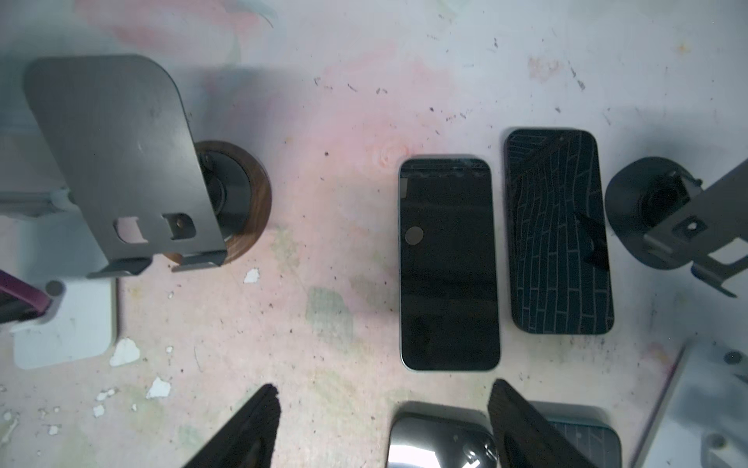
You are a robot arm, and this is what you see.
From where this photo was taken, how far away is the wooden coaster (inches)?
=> 7.7
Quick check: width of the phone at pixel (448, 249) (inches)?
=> 2.8
